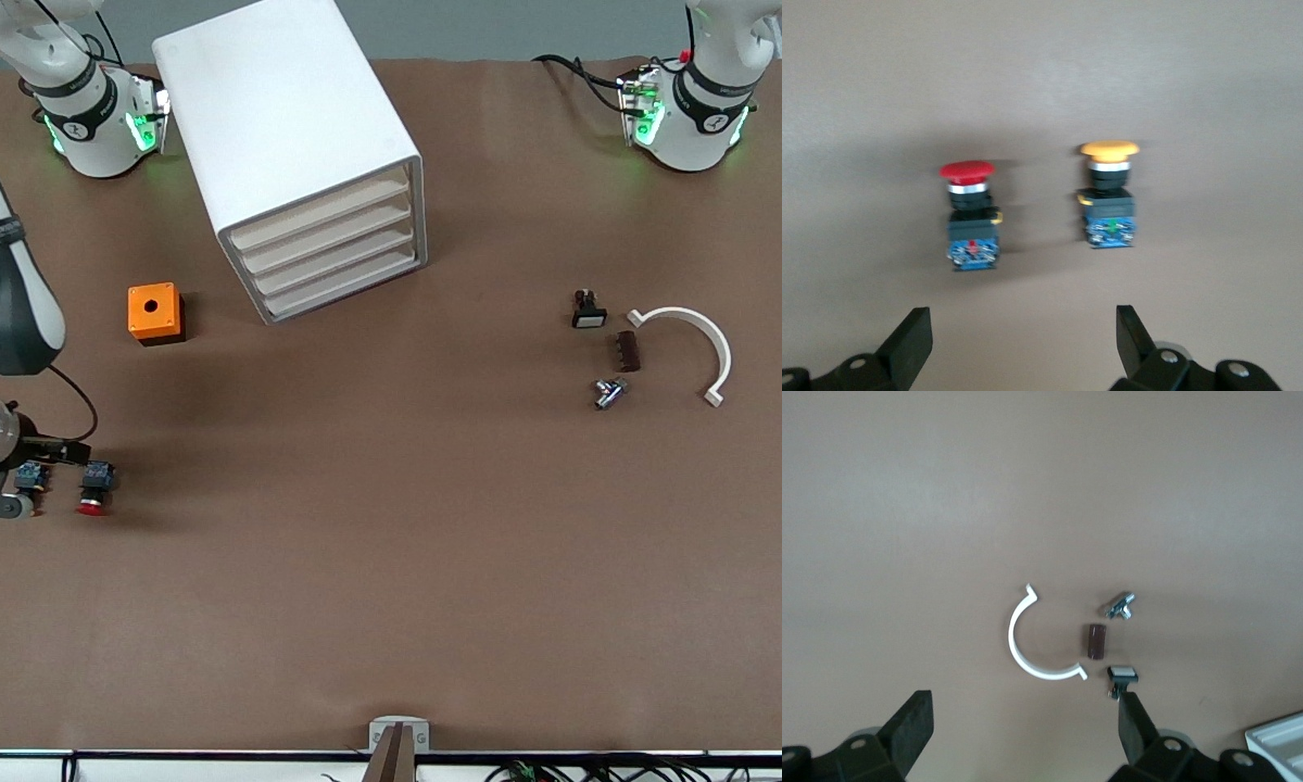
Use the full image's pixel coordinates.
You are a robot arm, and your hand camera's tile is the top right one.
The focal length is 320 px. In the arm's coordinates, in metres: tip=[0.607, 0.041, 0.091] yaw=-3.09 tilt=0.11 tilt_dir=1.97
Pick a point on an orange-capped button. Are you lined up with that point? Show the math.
Orange-capped button: pixel (1107, 196)
Where the gripper would land: (1025, 243)
Offset right in the image ≈ 0.061 m
Offset up in the image ≈ 0.044 m
Image right, in the arm's axes = (cos(yaw), sin(yaw)) = (cos(-3.09), sin(-3.09)) = (-0.999, -0.052)
Image up, in the arm's axes = (-sin(yaw), cos(yaw)) = (0.052, -0.999)
Move = offset right × image right + offset up × image up = 0.061 × (-0.999, -0.052) + 0.044 × (0.052, -0.999) = (-0.059, -0.047) m
New position = tip + move = (0.607, 0.041) + (-0.059, -0.047) = (0.548, -0.006) m
Distance to move = √((-0.059)² + (-0.047)²) = 0.075 m
Lined up (within 0.02 m)? 0.075 ≥ 0.02, so no
